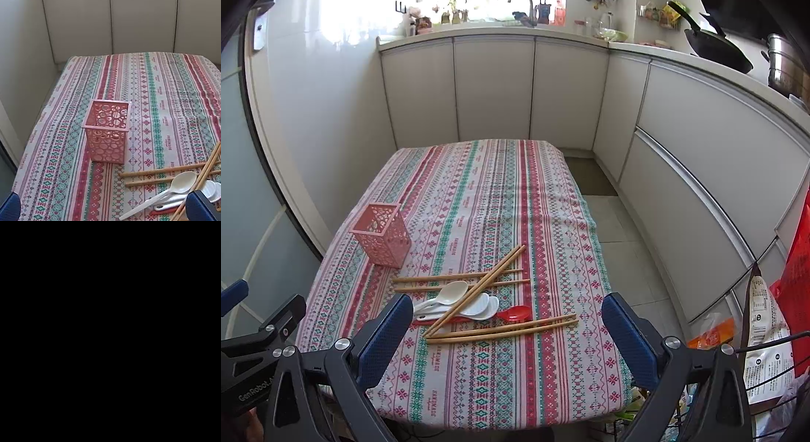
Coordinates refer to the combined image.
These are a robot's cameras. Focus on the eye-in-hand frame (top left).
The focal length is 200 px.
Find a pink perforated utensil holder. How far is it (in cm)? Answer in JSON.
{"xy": [107, 131], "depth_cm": 32.8}
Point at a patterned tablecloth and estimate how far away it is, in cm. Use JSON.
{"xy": [154, 89], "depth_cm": 57.8}
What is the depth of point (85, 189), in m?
0.36
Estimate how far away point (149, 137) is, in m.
0.44
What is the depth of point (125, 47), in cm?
118.6
